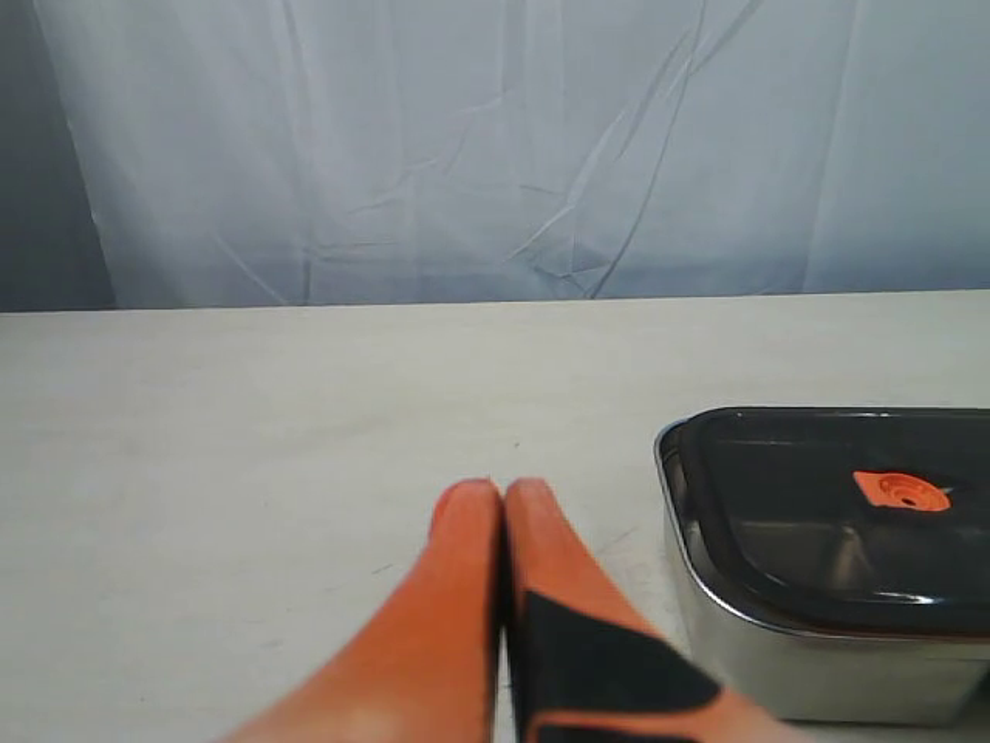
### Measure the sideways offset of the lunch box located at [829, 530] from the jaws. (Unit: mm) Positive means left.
-140

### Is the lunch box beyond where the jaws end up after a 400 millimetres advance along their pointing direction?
nope

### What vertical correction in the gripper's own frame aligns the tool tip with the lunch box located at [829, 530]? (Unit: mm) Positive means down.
118

